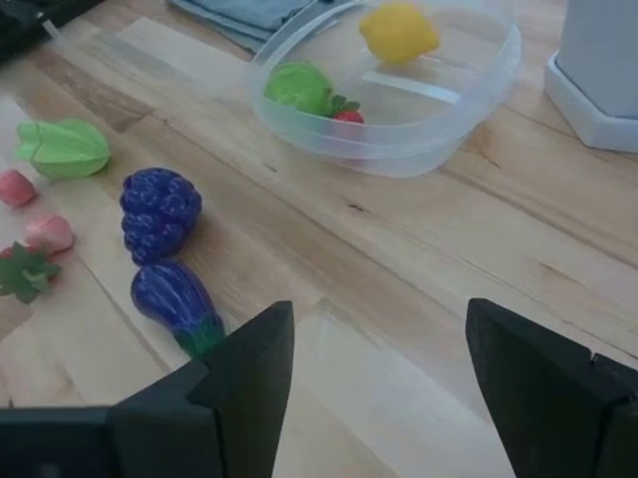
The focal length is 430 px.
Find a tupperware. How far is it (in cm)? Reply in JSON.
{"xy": [428, 97], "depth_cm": 32.5}
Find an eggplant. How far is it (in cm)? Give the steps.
Position in the image: (172, 299)
Opposite edges: (162, 324), (199, 282)
Size in pixels = sqrt((199 - 162)^2 + (324 - 282)^2) = 56 px
Real size ≈ 2.9 cm
Distance = focal length * real size / size in pixels = 430 * 2.9 / 56 = 22.3 cm
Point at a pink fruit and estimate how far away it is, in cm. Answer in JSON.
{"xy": [12, 187], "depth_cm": 34.0}
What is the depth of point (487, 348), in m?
0.093
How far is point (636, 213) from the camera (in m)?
0.240
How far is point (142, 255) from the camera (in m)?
0.264
